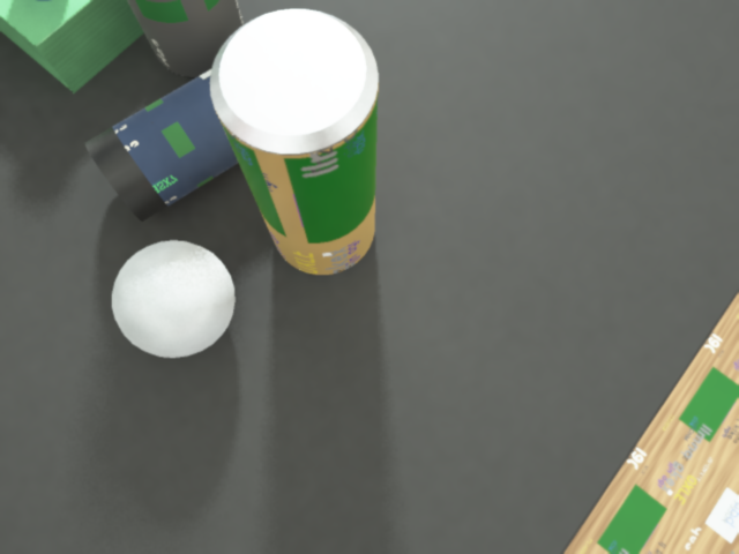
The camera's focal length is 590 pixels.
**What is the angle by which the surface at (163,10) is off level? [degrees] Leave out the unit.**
90

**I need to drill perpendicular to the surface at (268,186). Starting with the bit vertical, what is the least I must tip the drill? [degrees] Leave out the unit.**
90

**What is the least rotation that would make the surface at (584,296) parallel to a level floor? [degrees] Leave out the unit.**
0

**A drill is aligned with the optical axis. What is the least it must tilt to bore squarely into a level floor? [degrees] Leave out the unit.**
17

